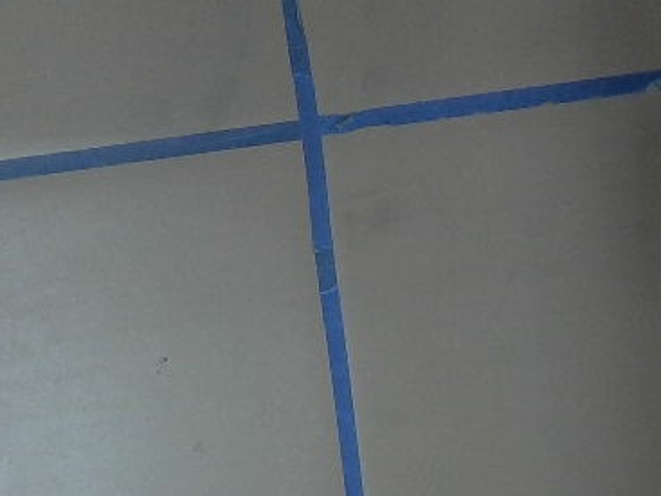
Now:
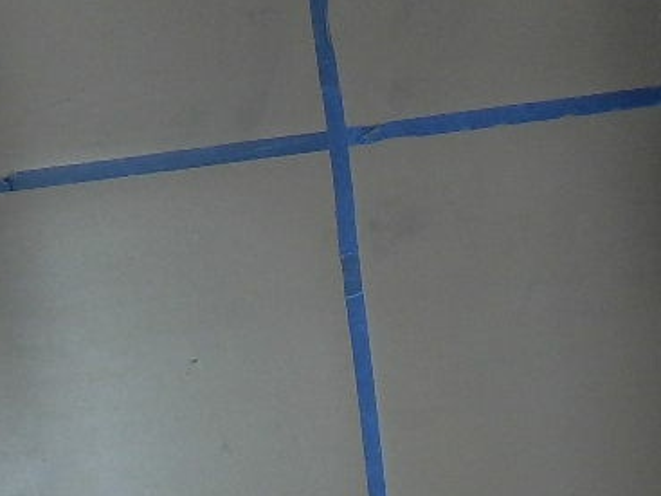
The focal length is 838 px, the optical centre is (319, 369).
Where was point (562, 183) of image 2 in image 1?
[542, 173]
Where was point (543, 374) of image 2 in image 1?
[522, 369]
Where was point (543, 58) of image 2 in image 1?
[522, 44]
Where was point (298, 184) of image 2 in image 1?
[269, 176]
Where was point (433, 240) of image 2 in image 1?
[409, 233]
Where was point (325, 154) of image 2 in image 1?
[297, 144]
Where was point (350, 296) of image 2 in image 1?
[325, 291]
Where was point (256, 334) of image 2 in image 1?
[228, 331]
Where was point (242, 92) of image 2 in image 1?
[210, 80]
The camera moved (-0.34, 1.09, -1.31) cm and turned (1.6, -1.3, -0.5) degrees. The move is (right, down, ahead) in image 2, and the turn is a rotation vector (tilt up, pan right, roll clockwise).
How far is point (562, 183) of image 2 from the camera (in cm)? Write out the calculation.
Match in image 1: (542, 173)
Lens distortion: small
Without the rotation = (542, 173) rotated by (-1.6, 1.3, 0.5) degrees = (563, 198)
Shift in y = 198 - 183 = 15 px
Pixels from centre = 198 - 369 = -171 px
Depth = (focal length * move down - pixels from centre * move ahead) / shift = (838 * 1.09 - (-171) * (-1.31)) / 15 = (913.42 - 224.01) / 15 = 689.41 / 15 = 46.0 cm
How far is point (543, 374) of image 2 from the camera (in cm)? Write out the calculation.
Match in image 1: (522, 369)
Lens distortion: small
Without the rotation = (522, 369) rotated by (-1.6, 1.3, 0.5) degrees = (542, 394)
Shift in y = 394 - 374 = 20 px
Pixels from centre = 394 - 369 = 25 px
Depth = (focal length * move down - pixels from centre * move ahead) / shift = (838 * 1.09 - 25 * (-1.31)) / 20 = (913.42 - (-32.75)) / 20 = 946.17 / 20 = 47.3 cm
